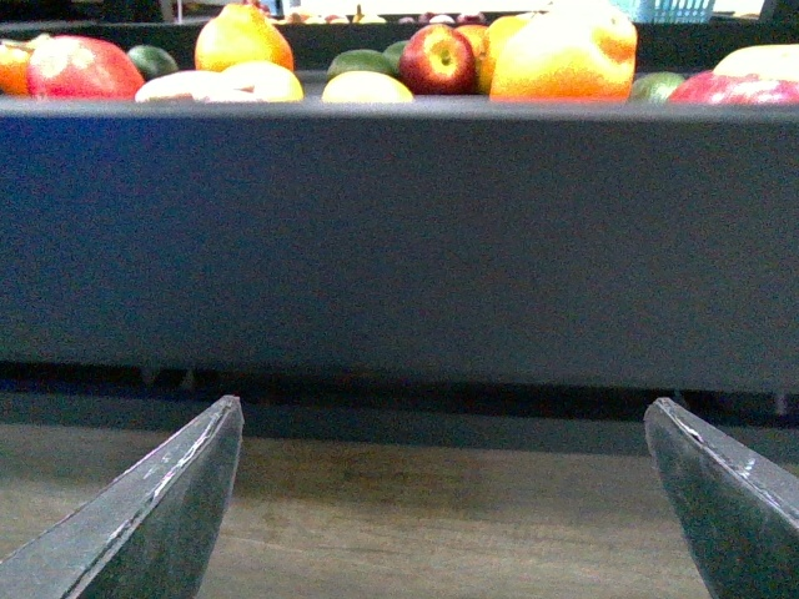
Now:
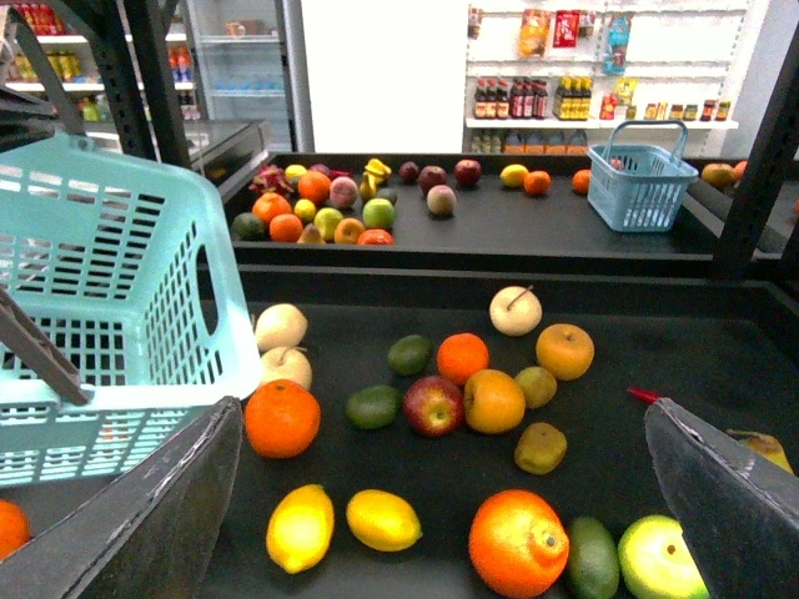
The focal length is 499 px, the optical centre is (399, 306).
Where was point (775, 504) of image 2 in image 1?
on the gripper
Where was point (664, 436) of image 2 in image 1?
on the gripper
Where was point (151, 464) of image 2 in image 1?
on the gripper
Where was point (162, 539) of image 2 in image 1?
on the gripper
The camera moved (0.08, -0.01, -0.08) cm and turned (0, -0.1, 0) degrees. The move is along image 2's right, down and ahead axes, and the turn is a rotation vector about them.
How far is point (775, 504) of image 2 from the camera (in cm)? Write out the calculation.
Same point in image 1: it moves with the camera, so can't triangulate
Estimated depth ≈ 6.9 cm
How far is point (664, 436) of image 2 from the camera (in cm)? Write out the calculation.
Same point in image 1: it moves with the camera, so can't triangulate
Estimated depth ≈ 9.4 cm
